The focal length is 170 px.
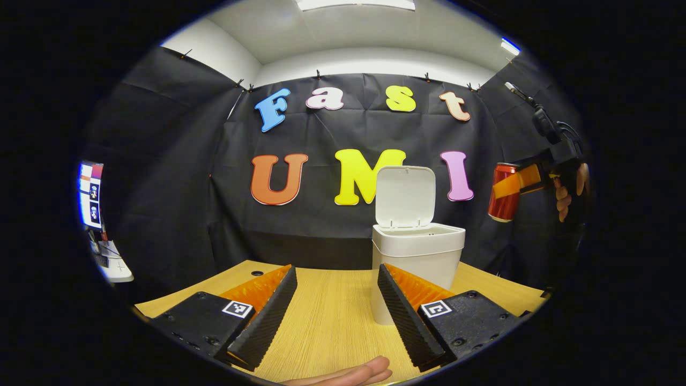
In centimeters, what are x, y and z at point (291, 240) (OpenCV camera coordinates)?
(-21.5, 21.6, 68.7)

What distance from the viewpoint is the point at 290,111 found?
79.1 cm

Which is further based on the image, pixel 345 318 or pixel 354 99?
pixel 354 99

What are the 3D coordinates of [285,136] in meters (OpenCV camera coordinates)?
(-0.283, -0.337, 0.775)

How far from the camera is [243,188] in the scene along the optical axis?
71.0 cm

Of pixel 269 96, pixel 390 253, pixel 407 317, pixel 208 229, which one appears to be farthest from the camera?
pixel 269 96

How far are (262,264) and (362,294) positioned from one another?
46.9 centimetres

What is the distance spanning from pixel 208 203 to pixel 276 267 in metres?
0.470

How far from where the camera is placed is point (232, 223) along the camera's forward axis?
67.7cm

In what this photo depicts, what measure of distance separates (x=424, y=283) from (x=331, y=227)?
24.16 inches

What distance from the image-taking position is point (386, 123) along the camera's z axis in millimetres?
792

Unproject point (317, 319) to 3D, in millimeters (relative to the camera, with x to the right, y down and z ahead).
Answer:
(-62, 351, 320)

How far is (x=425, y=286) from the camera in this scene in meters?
0.096

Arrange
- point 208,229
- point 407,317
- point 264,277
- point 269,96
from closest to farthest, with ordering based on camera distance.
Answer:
point 407,317 < point 264,277 < point 208,229 < point 269,96

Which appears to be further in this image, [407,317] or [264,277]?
[264,277]

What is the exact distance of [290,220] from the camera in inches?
27.59

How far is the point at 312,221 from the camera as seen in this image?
70.4cm

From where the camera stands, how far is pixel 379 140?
77.5cm

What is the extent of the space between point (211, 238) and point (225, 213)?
16.4 centimetres

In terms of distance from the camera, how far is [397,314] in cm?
8.2

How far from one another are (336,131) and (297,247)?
2.108ft

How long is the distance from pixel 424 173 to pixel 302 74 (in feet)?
3.437

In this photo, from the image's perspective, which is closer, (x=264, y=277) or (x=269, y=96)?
(x=264, y=277)
